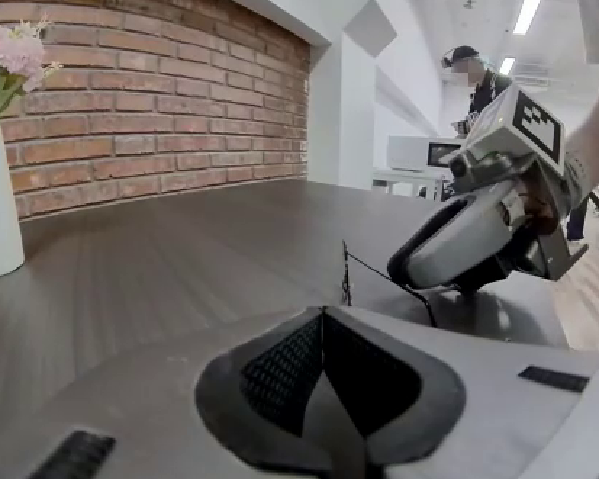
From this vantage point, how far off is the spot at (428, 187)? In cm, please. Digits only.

127.3

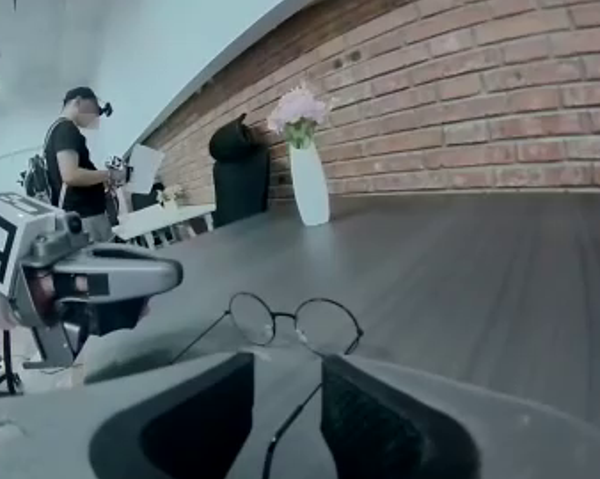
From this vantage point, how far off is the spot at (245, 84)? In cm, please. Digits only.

109.7

